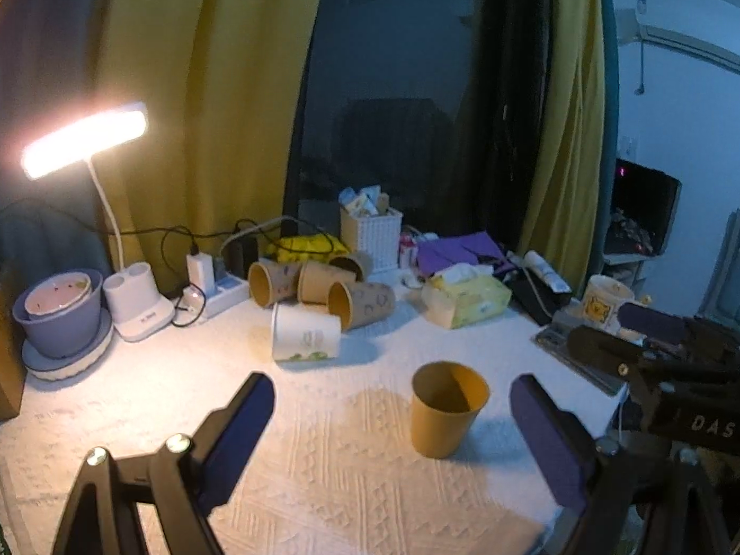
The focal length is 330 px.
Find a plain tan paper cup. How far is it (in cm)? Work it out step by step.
Position in the image: (317, 277)
Endpoints: (320, 304), (331, 265)
Apparent span = √((331 − 320)² + (304 − 265)²) = 41 px
Physical span ≈ 6.1 cm
Distance from the camera = focal length × physical span / apparent span = 330 × 6.1 / 41 = 49.1 cm
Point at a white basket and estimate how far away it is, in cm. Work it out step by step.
Position in the image: (375, 236)
Endpoints: (341, 239), (399, 239)
Apparent span = 399 − 341 = 58 px
Physical span ≈ 11.5 cm
Distance from the camera = focal length × physical span / apparent span = 330 × 11.5 / 58 = 65.4 cm
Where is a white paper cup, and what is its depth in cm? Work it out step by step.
Position in the image: (302, 334)
Endpoints: (272, 332), (341, 332)
Apparent span = 341 − 272 = 69 px
Physical span ≈ 8.2 cm
Distance from the camera = focal length × physical span / apparent span = 330 × 8.2 / 69 = 39.2 cm
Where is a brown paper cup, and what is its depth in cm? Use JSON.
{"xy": [449, 394], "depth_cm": 31.0}
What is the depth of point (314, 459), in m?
0.270
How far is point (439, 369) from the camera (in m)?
0.301
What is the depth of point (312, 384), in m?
0.362
